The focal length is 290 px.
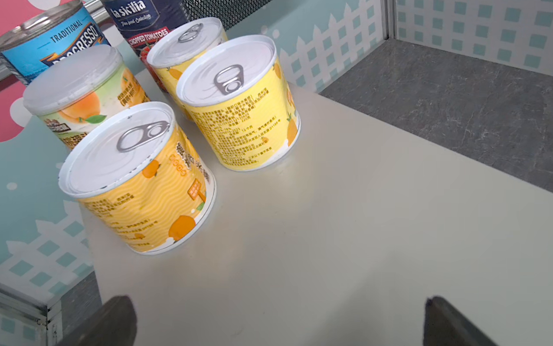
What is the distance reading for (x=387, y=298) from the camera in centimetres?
13.9

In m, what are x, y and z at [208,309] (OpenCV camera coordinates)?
(-0.036, 0.068, 0.163)

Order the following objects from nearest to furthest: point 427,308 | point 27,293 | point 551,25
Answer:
point 427,308
point 551,25
point 27,293

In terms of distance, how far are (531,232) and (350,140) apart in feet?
0.35

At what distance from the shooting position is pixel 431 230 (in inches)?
5.93

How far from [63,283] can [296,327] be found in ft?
2.57

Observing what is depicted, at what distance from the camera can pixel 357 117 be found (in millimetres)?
217

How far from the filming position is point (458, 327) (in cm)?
8.3

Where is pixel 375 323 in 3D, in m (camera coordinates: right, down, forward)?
(0.044, 0.062, 0.134)

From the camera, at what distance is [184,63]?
9.27 inches

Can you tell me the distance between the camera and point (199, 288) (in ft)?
0.56

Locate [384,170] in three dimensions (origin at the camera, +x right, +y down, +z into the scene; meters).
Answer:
(0.067, -0.002, 0.182)

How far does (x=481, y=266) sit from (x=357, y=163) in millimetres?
83

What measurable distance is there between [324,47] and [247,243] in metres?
0.77

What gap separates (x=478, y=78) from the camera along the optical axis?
26.93 inches

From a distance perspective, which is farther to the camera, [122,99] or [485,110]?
[485,110]

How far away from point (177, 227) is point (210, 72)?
0.10 meters

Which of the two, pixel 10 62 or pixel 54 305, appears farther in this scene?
pixel 54 305

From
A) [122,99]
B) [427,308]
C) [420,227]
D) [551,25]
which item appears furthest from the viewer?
[551,25]

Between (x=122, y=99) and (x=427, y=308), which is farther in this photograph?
(x=122, y=99)

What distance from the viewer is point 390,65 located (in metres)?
0.83

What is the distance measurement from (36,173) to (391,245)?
0.68 meters

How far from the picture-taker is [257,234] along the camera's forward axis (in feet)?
0.60
